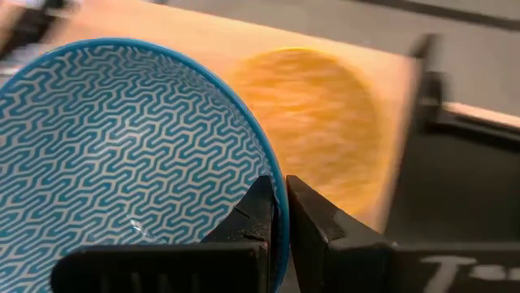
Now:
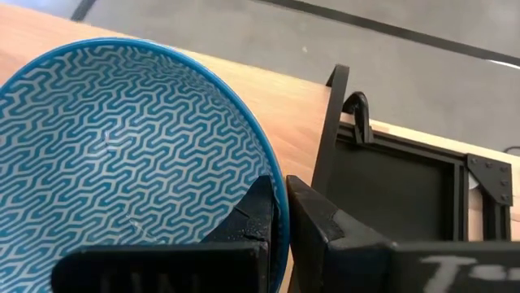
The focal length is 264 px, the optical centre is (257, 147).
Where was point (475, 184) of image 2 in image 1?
out of view
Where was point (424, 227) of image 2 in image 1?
[513, 218]
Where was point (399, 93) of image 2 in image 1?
[474, 86]
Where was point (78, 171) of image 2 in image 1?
moved
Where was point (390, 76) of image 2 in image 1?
[463, 67]
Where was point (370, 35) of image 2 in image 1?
[440, 23]
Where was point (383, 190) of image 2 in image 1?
[461, 177]
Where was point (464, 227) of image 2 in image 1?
out of view
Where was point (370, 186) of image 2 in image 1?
[447, 172]
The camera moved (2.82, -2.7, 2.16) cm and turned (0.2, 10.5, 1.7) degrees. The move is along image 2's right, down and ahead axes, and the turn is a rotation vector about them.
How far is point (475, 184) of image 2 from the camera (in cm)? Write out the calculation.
Same point in image 1: out of view, so can't triangulate
Depth ~ 35.8 cm
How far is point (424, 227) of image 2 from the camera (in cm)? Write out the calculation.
Same point in image 1: (513, 218)
Lens distortion: small
With the camera's turn undone = (513, 218) rotated by (-0.2, -10.5, -1.7) degrees = (434, 203)
Parallax in y = 203 - 227 = -24 px
Pixels from centre = 203 - 147 = 56 px
Depth = (focal length * move down - pixels from centre * move ahead) / parallax = (264 * (-2.7) - 56 * 2.16) / (-24) = (-712.8 - 120.96) / (-24) = -833.76 / (-24) = 34.7 cm
